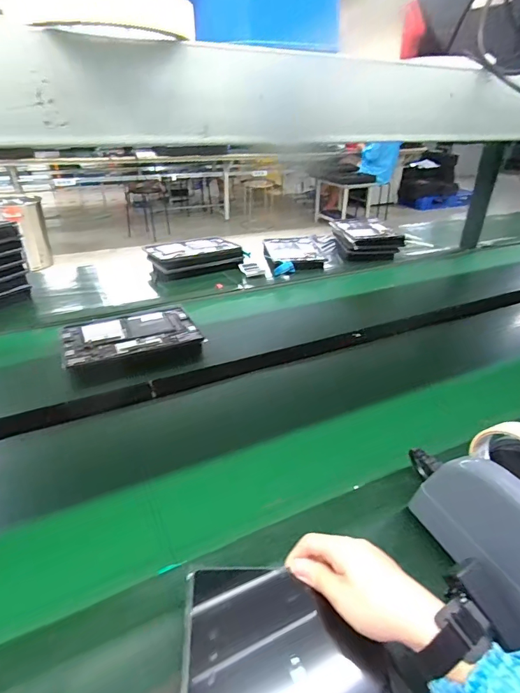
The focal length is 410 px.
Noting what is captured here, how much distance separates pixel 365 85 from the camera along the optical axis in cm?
37.7

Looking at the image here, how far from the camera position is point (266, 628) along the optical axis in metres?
0.362

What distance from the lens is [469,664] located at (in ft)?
0.958

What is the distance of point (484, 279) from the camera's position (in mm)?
1577

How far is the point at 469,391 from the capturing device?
3.443ft

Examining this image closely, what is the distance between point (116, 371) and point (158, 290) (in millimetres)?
457

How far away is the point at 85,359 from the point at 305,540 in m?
0.520

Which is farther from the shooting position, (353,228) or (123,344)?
(353,228)

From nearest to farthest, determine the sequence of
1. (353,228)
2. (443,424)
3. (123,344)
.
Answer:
(123,344), (443,424), (353,228)

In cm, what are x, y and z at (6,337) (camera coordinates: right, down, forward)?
(-49.9, -1.8, 81.0)

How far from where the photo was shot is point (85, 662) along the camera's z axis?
0.358m

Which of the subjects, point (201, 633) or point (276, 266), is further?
point (276, 266)

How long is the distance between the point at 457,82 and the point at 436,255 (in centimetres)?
119.9

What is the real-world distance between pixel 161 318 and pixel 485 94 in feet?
2.247

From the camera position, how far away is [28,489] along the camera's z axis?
620 millimetres

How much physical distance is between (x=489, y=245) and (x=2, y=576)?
1.601 metres

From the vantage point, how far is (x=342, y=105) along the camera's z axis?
0.398 metres

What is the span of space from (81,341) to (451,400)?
2.972 ft

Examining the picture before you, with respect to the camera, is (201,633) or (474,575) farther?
(474,575)

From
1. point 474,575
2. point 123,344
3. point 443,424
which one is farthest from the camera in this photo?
point 443,424

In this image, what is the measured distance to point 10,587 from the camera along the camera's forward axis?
1.885 ft

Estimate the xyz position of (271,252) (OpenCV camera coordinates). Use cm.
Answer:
(3.6, -30.2, 132.4)

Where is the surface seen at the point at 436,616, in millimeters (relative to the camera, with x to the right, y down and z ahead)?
(135, 205, 314)
